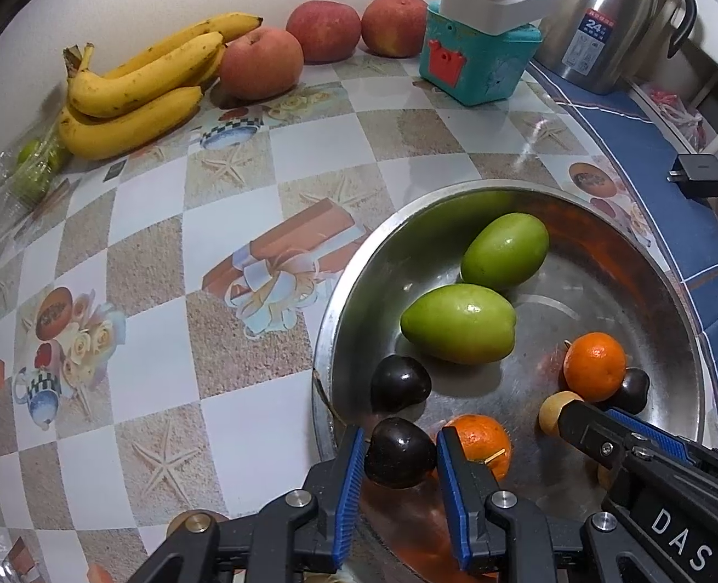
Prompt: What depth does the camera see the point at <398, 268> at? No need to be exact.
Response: ~17 cm

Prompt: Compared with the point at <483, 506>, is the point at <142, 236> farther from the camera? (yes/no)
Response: yes

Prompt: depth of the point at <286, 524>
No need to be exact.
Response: ~6 cm

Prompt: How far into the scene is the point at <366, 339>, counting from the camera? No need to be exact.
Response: ~16 cm

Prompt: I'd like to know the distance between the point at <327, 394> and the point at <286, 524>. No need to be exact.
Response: ~7 cm

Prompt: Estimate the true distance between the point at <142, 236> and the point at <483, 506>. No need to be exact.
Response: ~24 cm

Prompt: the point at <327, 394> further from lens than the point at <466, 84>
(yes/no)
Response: no

